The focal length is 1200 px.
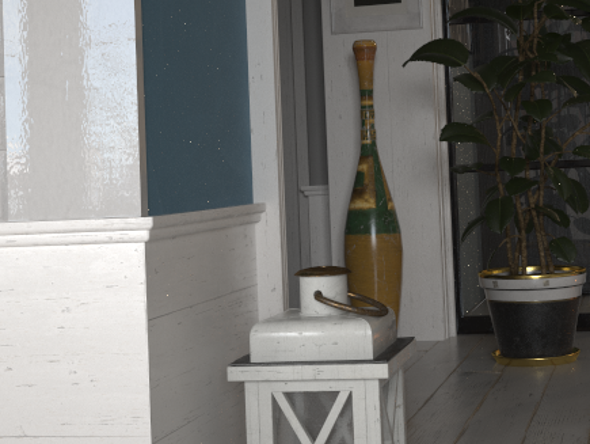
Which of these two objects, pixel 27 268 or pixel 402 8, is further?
pixel 402 8

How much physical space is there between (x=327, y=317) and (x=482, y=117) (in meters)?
1.97

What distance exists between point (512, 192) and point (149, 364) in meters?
2.06

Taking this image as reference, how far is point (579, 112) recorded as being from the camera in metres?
4.49

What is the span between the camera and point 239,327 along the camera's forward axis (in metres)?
2.42

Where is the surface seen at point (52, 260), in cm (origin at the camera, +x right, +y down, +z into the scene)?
(-39, 6, 204)

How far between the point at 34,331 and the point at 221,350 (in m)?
0.40

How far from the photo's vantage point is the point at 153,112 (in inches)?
80.5

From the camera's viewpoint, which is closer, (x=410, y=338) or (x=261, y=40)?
(x=410, y=338)

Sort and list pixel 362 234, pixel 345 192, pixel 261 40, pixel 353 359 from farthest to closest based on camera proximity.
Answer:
pixel 345 192
pixel 362 234
pixel 261 40
pixel 353 359

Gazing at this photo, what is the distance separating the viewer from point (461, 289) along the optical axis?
15.3 feet

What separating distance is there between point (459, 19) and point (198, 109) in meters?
2.56

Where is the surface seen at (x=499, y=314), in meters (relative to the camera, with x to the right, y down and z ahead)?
(0.66, 0.30, 3.88)

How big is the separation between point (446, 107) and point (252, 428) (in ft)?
8.73

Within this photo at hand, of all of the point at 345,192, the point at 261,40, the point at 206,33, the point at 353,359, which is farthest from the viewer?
the point at 345,192

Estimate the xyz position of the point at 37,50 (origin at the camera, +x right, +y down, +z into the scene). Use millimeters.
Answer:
(-419, -281, 2007)

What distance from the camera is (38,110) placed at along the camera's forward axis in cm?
201

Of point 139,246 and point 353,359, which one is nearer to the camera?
point 139,246

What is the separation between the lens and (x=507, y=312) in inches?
152

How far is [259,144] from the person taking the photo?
99.2 inches

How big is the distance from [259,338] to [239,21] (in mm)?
687

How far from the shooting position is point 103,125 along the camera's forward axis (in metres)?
1.98

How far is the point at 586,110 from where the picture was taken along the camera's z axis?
4.48m
